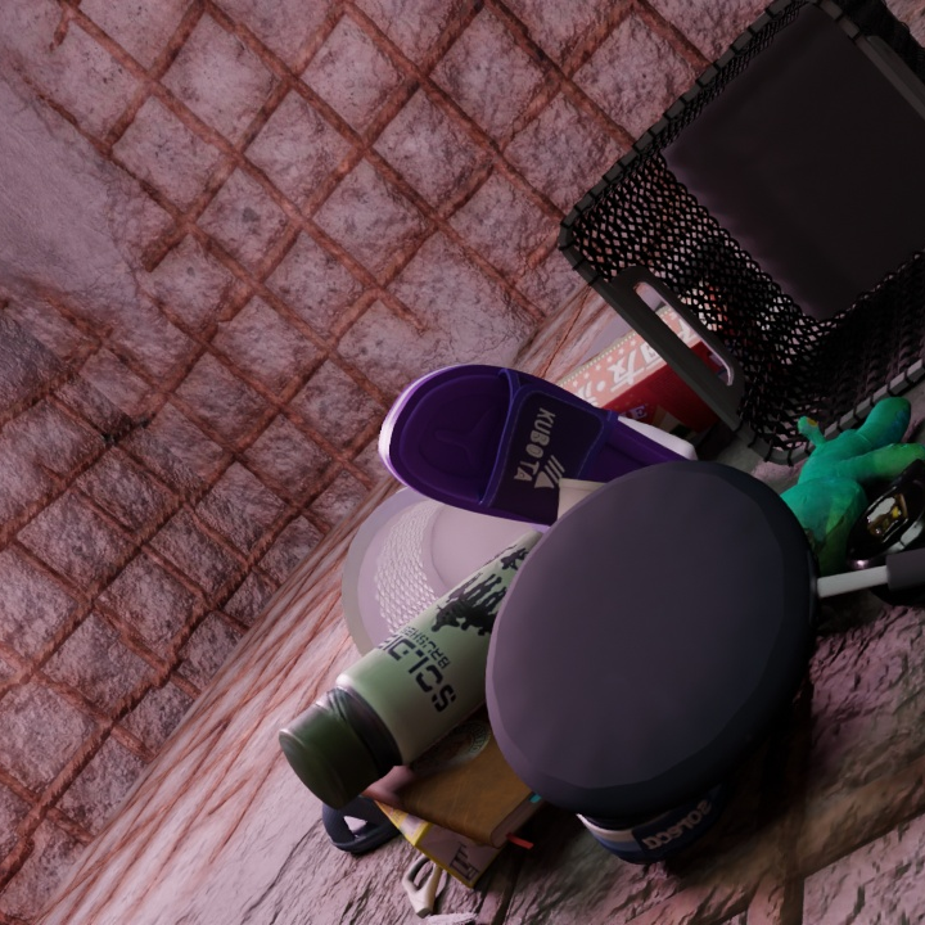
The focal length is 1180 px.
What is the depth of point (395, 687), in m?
0.77
